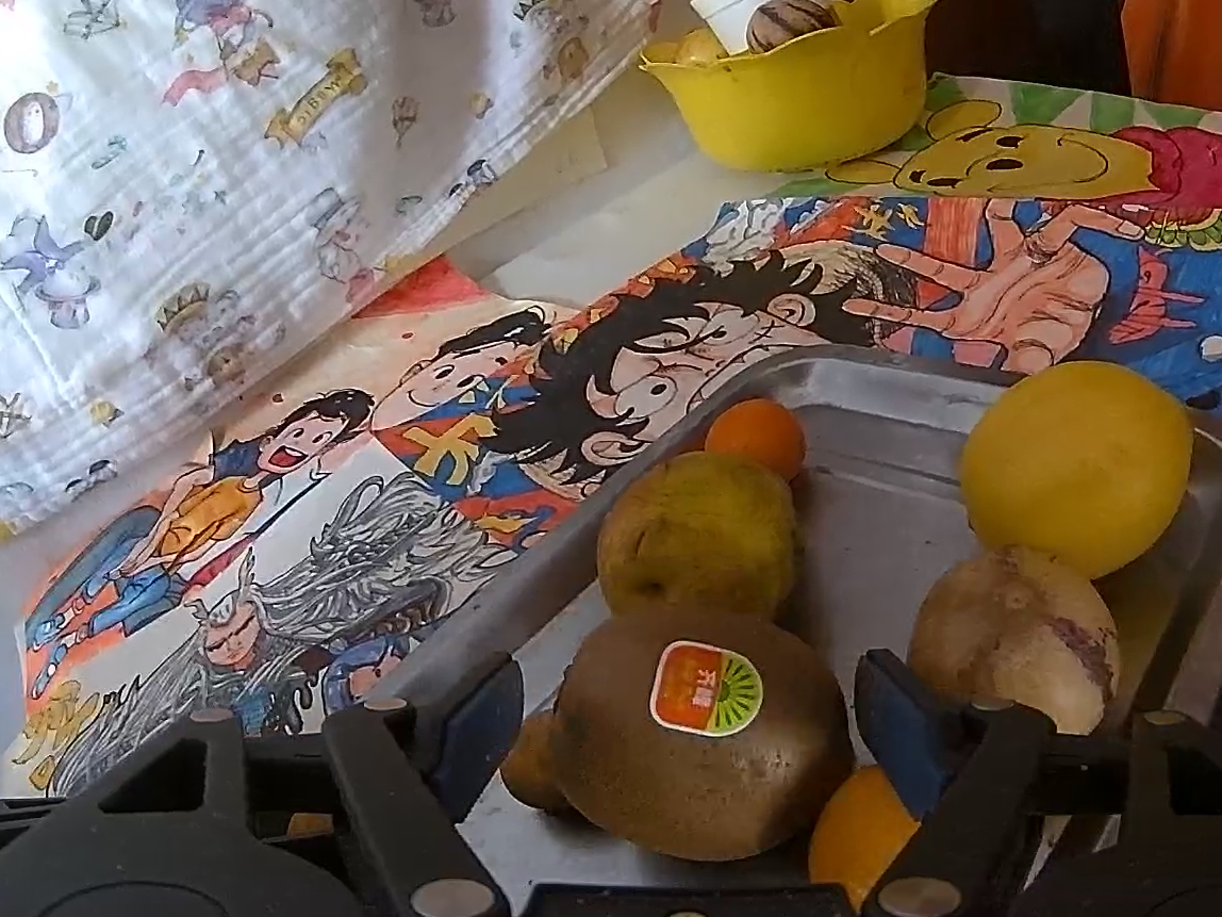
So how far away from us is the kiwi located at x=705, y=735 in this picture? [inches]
~5.7 in
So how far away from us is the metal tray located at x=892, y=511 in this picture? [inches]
~9.5 in
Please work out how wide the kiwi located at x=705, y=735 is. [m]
~0.063 m
